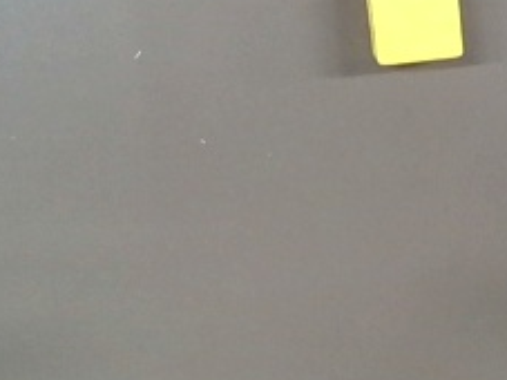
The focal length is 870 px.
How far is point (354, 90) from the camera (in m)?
0.553
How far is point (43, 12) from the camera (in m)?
0.548
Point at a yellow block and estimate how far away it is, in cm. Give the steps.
Pixel: (414, 12)
Edges: (369, 23), (458, 13)
Apparent span = sqrt((458 - 369)^2 + (23 - 13)^2) = 90 px
Actual span: about 5.1 cm
Distance = focal length * actual span / apparent span = 870 * 5.1 / 90 = 49.3 cm
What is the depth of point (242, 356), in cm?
58.5
